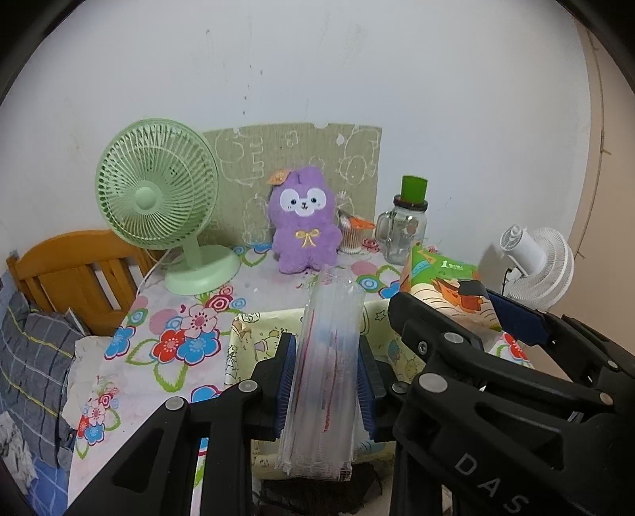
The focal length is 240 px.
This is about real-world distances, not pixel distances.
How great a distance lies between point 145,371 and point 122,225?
9.06 inches

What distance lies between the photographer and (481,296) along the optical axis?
0.12m

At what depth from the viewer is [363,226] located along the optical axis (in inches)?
19.38

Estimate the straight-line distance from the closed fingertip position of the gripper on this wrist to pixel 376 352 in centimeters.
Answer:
20.3

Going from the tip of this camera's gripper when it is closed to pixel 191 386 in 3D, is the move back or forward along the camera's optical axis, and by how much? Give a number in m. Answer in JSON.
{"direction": "forward", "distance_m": 0.140}

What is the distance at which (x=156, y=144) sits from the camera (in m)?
0.24

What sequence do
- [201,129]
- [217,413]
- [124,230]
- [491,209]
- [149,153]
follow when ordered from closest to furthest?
[217,413]
[149,153]
[124,230]
[201,129]
[491,209]

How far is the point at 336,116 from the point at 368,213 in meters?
0.26

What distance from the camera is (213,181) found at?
31.8 cm

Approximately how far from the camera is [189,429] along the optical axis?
6.0 centimetres

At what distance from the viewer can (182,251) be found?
21.41 inches

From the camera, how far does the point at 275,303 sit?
0.42 m

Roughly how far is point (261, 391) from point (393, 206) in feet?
1.97

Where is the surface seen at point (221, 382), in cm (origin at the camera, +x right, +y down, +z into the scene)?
(-13.0, 13.9, 28.2)

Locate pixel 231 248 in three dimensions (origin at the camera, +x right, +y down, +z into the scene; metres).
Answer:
(-0.220, -0.070, 0.576)

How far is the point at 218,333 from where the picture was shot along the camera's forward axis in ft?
1.17

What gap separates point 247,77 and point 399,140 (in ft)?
1.23

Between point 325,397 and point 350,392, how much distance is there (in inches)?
0.44

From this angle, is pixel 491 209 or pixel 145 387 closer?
pixel 145 387

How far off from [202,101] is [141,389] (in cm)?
55.3

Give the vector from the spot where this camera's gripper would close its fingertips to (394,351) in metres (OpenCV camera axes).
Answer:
(0.094, 0.059, 0.159)

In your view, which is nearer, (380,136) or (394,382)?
(394,382)

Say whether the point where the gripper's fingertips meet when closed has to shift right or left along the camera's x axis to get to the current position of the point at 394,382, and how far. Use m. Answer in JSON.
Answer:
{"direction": "right", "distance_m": 0.027}

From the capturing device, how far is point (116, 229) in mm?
300

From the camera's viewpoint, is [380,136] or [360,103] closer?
[360,103]

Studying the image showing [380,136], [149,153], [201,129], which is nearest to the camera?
[149,153]

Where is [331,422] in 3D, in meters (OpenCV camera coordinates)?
(0.005, 0.059, 0.087)
